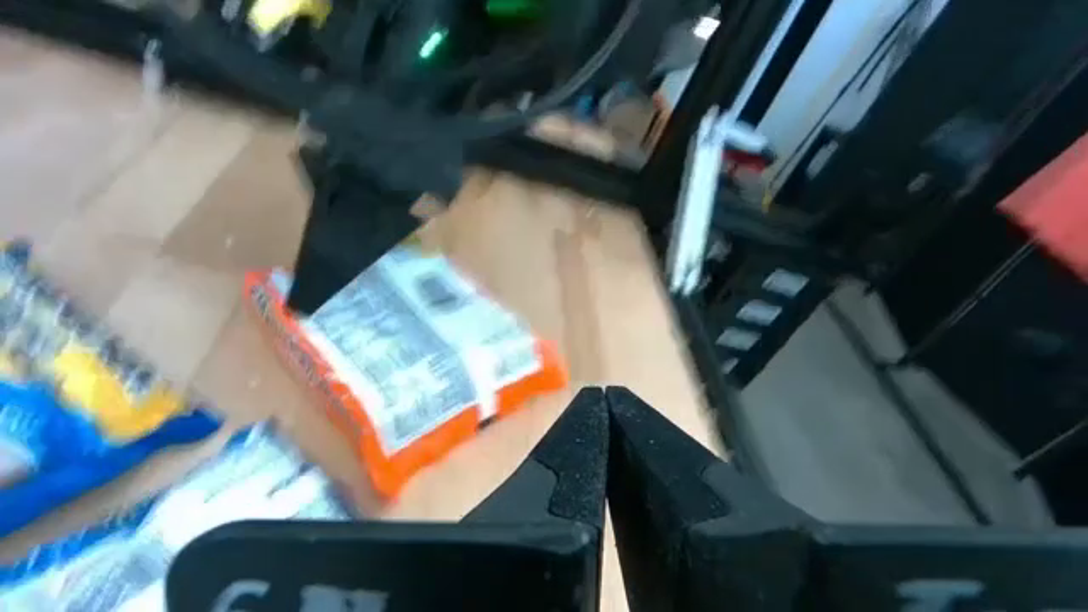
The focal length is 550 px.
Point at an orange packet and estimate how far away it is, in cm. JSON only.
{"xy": [420, 359], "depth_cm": 26.4}
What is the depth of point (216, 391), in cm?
24.8
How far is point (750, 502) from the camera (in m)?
0.062
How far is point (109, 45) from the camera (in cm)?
40.9
